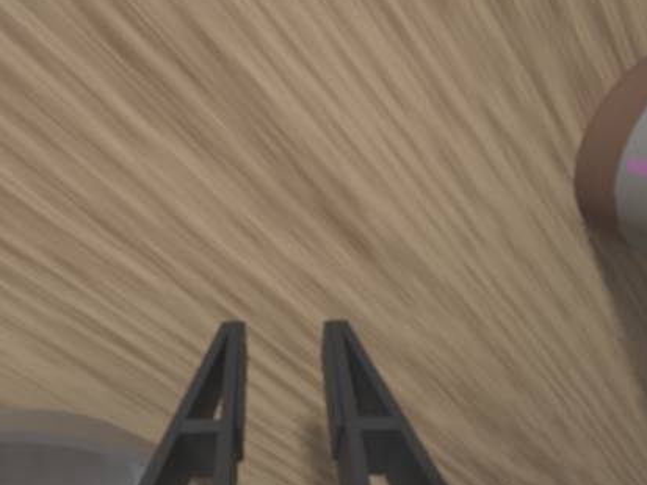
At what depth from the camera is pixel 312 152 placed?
0.412 feet

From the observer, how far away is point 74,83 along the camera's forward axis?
99 mm

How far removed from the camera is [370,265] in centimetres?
14.7

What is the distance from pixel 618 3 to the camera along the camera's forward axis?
140 millimetres

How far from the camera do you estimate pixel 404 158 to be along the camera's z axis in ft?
0.447

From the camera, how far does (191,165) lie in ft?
0.379

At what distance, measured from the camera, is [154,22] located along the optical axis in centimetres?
10.1

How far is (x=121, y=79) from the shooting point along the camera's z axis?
0.336 feet

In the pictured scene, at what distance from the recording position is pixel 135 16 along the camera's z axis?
0.324 feet

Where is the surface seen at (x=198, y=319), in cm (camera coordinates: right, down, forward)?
(-3.8, 2.3, 13.4)
